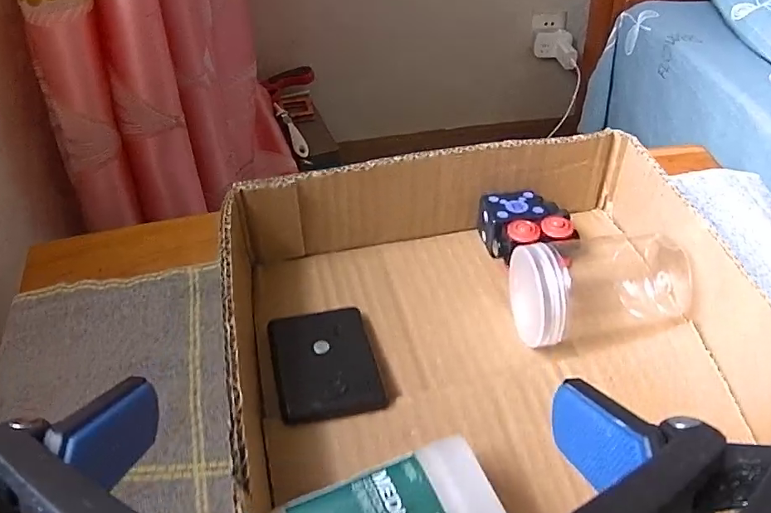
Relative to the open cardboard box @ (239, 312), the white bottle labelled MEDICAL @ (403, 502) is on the right in the image.
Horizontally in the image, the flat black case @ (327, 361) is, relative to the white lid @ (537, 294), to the left.
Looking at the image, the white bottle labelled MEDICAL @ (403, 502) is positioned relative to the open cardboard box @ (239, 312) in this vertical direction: down.
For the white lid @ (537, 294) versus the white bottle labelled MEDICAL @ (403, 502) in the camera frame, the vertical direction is up.
